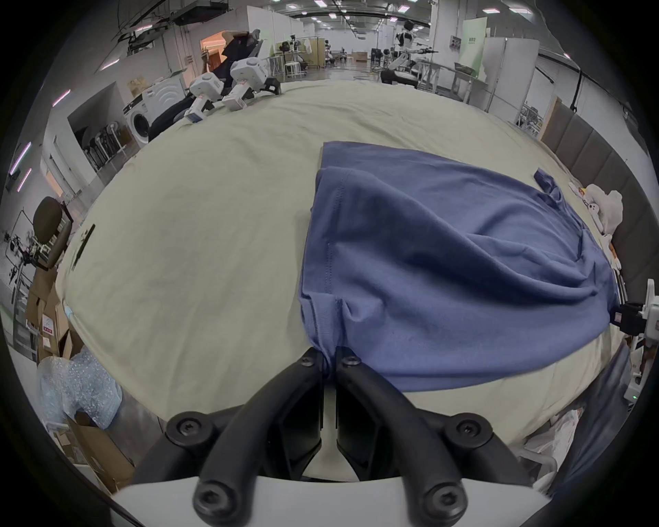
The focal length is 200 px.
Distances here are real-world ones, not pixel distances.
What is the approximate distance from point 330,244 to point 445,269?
0.095 m

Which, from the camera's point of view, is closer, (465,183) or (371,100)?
(465,183)

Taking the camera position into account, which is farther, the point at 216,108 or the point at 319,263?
the point at 216,108

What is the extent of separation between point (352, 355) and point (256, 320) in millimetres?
73

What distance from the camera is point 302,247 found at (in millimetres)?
159

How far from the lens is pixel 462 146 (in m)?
0.279

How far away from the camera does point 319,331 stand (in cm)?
11.7

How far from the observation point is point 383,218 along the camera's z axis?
14.1cm

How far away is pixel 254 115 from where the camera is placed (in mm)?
364

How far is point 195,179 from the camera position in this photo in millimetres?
224

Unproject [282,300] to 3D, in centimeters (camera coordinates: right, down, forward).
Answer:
(-3.4, 2.6, 13.6)

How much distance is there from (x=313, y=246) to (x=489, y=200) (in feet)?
0.738

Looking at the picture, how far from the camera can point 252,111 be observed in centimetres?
39.1

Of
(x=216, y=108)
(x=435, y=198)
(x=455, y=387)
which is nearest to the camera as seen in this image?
(x=455, y=387)

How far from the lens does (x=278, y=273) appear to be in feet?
0.482

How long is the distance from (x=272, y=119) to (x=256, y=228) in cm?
32.3

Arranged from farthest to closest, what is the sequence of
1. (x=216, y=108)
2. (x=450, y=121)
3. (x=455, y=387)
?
(x=216, y=108) → (x=450, y=121) → (x=455, y=387)

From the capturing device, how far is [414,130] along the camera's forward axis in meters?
0.294

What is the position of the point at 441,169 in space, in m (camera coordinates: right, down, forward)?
(0.144, -0.123, 0.207)

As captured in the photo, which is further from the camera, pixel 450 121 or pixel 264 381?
pixel 450 121

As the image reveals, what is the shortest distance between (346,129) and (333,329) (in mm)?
318

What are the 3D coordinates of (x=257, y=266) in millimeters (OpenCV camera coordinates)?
(-58, 2, 151)

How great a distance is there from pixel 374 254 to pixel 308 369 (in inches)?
3.86
